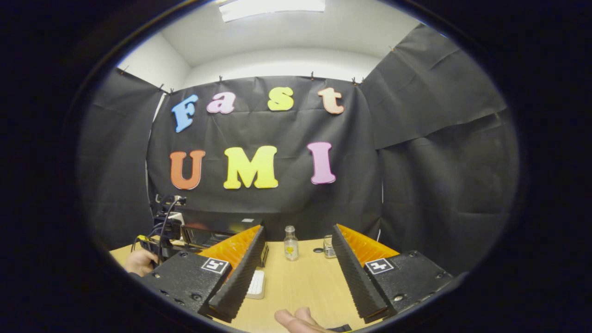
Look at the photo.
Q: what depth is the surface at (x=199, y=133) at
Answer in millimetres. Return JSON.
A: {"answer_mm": 871}
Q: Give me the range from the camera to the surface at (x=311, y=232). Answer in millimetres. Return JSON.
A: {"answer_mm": 867}
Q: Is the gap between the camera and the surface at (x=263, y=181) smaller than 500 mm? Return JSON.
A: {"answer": false}
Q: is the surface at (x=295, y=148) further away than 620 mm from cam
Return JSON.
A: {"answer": true}
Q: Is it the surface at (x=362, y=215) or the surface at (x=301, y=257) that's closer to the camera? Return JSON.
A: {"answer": "surface at (x=301, y=257)"}
